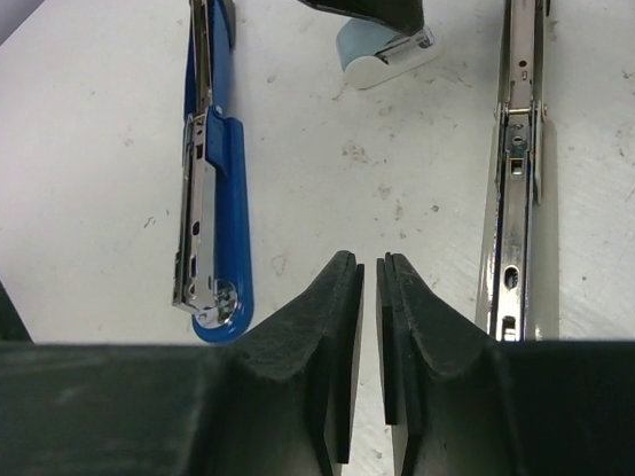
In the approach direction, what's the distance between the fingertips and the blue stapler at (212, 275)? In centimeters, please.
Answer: 6.2 centimeters
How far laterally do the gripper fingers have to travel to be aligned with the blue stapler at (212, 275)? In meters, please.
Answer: left: 0.088 meters
